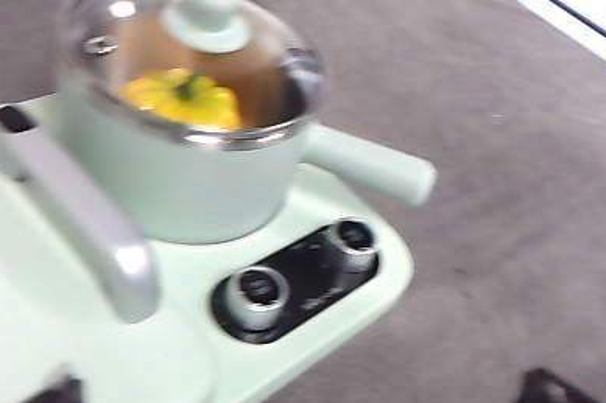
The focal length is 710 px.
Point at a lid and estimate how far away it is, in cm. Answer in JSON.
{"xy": [176, 52], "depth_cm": 43.3}
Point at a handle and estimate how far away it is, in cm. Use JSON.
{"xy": [380, 168], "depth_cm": 44.8}
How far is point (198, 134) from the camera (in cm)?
36.6
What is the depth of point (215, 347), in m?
0.385
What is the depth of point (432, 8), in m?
0.882
